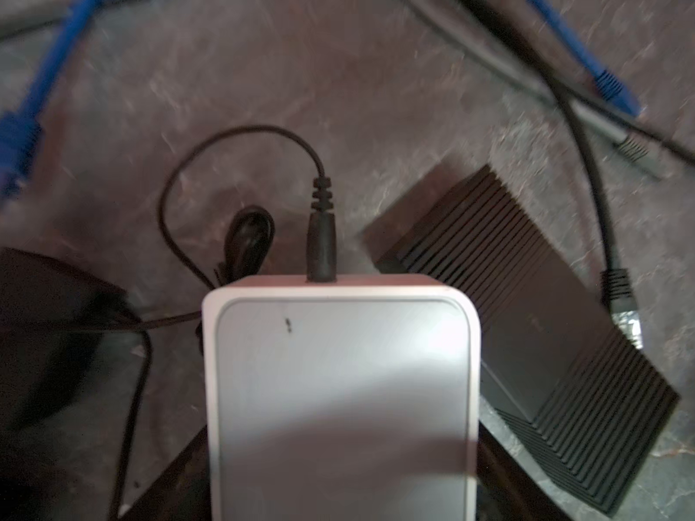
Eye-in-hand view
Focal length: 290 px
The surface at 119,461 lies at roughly 118 mm from the camera.
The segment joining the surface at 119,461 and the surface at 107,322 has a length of 54 mm.
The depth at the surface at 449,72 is 180 mm.
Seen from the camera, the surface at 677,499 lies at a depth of 167 mm.
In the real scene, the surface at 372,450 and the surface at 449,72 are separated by 193 mm, point to point.
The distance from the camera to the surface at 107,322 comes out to 116 mm.
